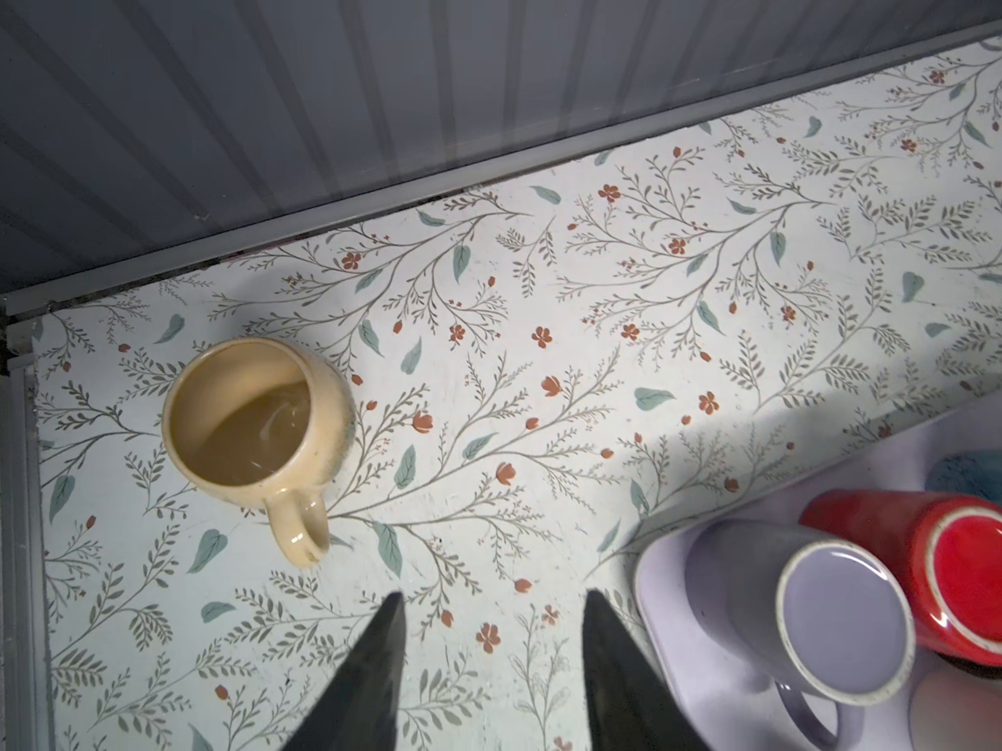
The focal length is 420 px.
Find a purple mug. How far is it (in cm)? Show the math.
Position in the image: (795, 598)
Edges: (753, 663), (869, 553)
Apparent span = √((869 - 753)² + (663 - 553)²) = 160 px
Actual span ≈ 8.5 cm
Distance = focal length × actual span / apparent span = 420 × 8.5 / 160 = 22.3 cm
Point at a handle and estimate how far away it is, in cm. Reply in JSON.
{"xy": [298, 520], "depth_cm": 24.0}
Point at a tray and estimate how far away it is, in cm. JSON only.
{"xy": [724, 692], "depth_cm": 28.4}
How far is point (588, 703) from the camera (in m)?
0.088
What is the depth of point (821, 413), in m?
0.339
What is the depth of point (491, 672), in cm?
28.9
